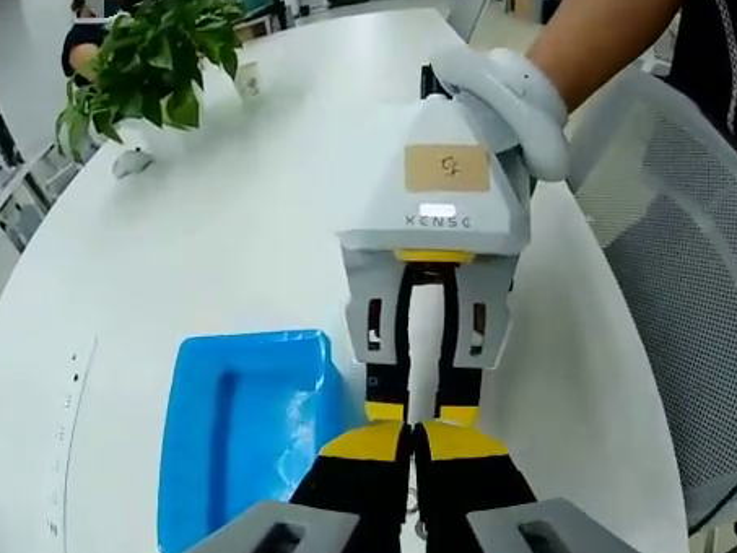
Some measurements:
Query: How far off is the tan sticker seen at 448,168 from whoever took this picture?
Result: Around 9.5 cm
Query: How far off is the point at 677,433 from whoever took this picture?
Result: Around 18.1 cm
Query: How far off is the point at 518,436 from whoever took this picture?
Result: Around 19.9 cm
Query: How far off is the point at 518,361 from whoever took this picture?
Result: Around 23.2 cm
